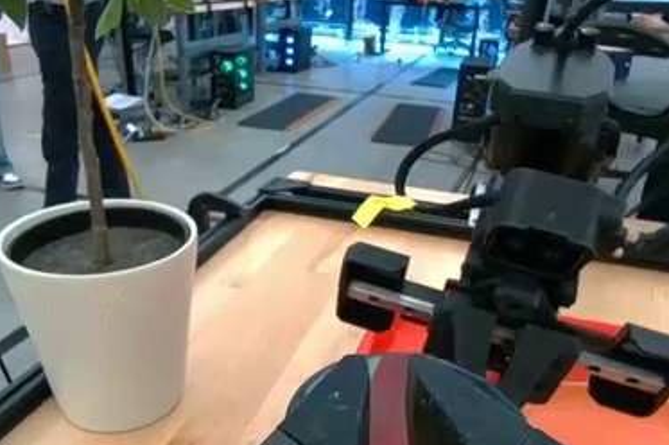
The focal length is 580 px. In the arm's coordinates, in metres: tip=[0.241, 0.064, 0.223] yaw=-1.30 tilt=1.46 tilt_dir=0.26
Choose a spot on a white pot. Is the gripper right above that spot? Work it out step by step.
White pot: pixel (106, 322)
Going straight down, the gripper lands: below the picture
Error right in the picture ≈ -0.150 m
Error up in the picture ≈ 0.230 m
Picture right, in the arm's axes = (cos(yaw), sin(yaw)) = (cos(-1.30), sin(-1.30)) = (0.267, -0.964)
Picture up, in the arm's axes = (-sin(yaw), cos(yaw)) = (0.964, 0.267)
Move = error right * picture right + error up * picture up = -0.150 * (0.267, -0.964) + 0.230 * (0.964, 0.267) = (0.182, 0.206) m
Goal = tip + move = (0.241, 0.064) + (0.182, 0.206) = (0.423, 0.270) m
Length of the move = sqrt(0.182^2 + 0.206^2) = 0.275 m
Lined up (within 0.02 m)? 0.275 >= 0.02, so no
